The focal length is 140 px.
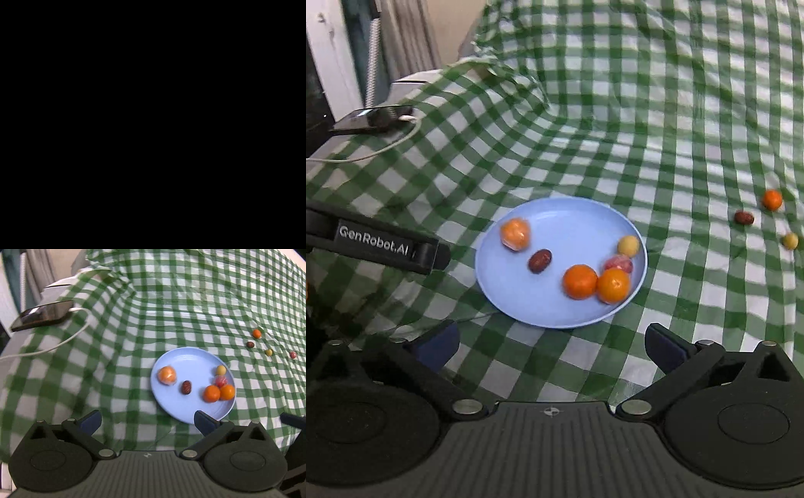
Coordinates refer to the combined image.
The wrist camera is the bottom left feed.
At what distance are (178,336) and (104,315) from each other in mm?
219

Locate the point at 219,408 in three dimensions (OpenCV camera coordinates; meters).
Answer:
(0.153, 0.069, 0.272)

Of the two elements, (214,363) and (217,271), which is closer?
(214,363)

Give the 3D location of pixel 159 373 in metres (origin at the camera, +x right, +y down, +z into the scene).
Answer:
(0.024, -0.008, 0.297)

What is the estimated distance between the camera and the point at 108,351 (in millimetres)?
305

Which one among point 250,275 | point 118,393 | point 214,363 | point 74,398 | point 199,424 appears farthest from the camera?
point 250,275

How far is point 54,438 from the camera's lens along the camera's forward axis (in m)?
0.062

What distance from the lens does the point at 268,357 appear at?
36.2 centimetres

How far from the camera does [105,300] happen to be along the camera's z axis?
0.348 m

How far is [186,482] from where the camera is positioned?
4.1 centimetres

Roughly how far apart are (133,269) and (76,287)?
0.264m

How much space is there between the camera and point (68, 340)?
188 mm

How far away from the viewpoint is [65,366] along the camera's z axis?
0.201 m

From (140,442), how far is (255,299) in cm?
72.3

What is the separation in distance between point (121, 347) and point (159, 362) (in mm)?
106

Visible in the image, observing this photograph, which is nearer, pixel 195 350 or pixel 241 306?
pixel 195 350

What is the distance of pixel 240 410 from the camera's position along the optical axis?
10.70 inches
